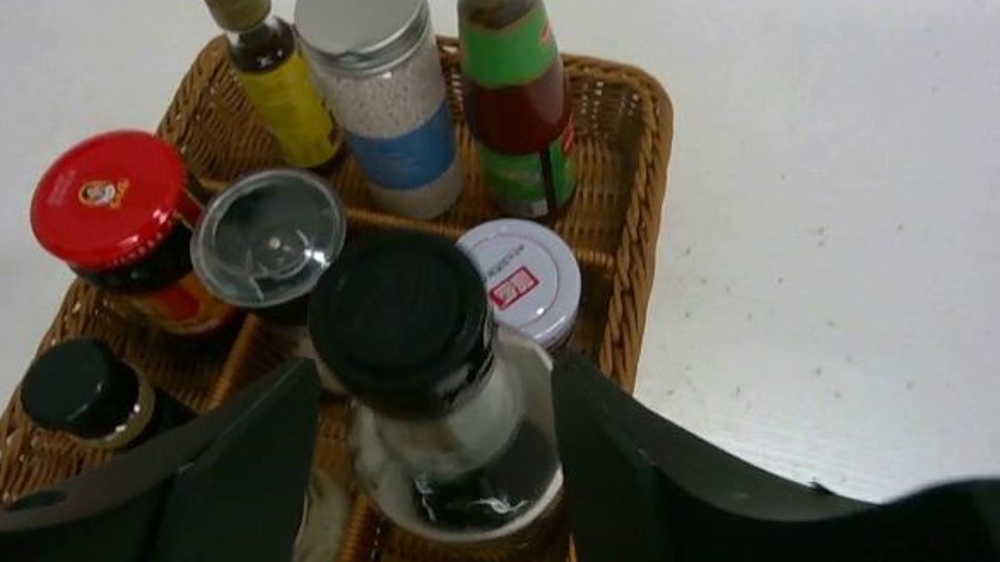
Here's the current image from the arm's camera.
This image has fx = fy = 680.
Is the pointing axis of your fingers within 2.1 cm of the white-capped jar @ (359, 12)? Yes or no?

No

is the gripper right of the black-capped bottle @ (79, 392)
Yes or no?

Yes

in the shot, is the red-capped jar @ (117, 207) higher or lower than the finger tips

Higher

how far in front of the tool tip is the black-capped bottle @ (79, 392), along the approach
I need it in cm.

6.2 cm

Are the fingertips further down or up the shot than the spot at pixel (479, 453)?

Up

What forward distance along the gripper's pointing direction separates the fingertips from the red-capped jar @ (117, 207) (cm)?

12.1 cm

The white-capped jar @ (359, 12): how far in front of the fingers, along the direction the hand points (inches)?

7.6 in

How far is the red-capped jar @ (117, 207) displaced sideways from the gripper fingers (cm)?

13.4 cm to the left

